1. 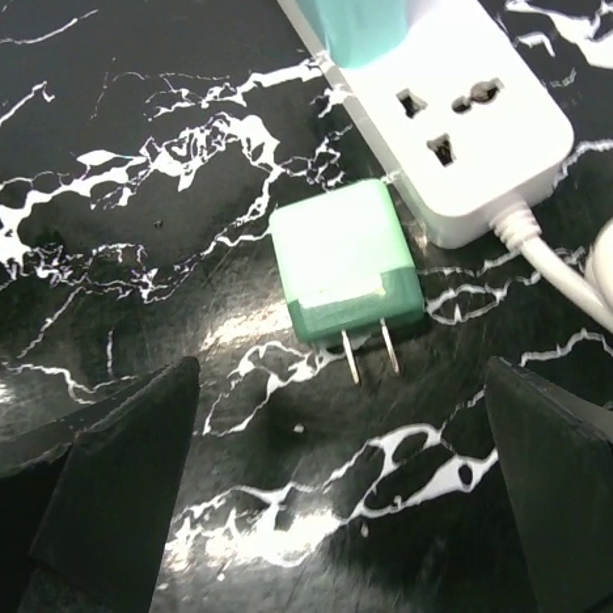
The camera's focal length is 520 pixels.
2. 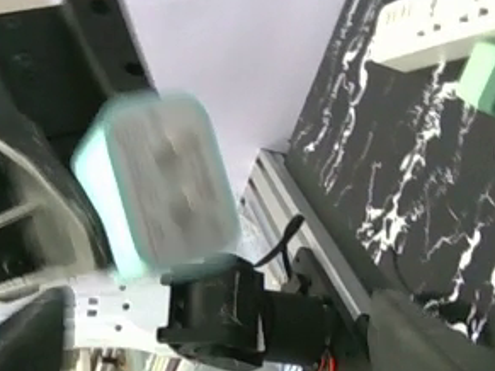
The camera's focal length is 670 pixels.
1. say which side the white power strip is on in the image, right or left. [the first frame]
right
